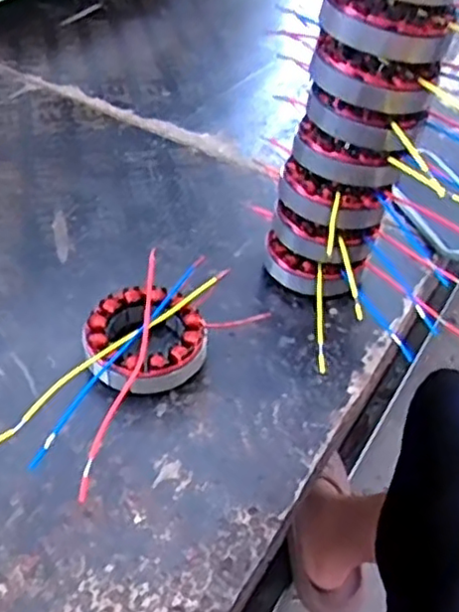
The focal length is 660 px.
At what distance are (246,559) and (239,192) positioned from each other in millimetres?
372

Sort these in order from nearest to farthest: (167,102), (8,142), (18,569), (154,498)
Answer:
(18,569), (154,498), (8,142), (167,102)

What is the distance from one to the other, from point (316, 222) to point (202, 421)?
0.17 meters

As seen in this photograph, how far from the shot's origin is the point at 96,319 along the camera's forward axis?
0.48m

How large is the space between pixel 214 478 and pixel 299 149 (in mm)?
244

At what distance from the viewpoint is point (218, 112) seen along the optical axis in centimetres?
77.0

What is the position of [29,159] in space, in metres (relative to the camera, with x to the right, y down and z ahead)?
(-0.203, -0.149, 0.672)

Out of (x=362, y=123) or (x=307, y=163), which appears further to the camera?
(x=307, y=163)

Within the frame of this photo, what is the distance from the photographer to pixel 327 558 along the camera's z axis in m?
0.73

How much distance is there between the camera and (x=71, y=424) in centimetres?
44.4

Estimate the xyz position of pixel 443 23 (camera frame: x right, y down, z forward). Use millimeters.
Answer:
(132, -174, 409)

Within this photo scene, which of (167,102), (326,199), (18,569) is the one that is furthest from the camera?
(167,102)

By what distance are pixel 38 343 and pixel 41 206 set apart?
0.17 metres

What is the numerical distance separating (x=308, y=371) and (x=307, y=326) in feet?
0.14

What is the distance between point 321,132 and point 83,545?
31.5cm

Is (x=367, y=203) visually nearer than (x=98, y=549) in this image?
No

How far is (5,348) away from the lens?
491 mm

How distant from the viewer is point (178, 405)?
0.46 meters

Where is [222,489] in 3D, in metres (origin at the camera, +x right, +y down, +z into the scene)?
(-0.005, 0.115, 0.417)

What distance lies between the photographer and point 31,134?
2.312 feet

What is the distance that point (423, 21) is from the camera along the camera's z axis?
0.41m

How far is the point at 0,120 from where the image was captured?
717 mm

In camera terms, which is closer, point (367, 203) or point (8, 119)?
point (367, 203)
